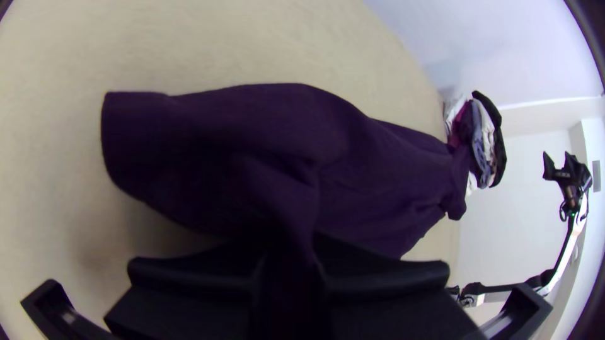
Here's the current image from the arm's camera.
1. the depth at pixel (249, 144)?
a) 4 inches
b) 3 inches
a
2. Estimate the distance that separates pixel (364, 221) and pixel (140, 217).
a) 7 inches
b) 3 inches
a
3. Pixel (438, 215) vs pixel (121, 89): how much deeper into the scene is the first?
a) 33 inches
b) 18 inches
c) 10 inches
c
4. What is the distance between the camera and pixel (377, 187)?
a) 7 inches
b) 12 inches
a
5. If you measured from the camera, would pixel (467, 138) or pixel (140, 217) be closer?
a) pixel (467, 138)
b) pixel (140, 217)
b
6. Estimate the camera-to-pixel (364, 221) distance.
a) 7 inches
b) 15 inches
a
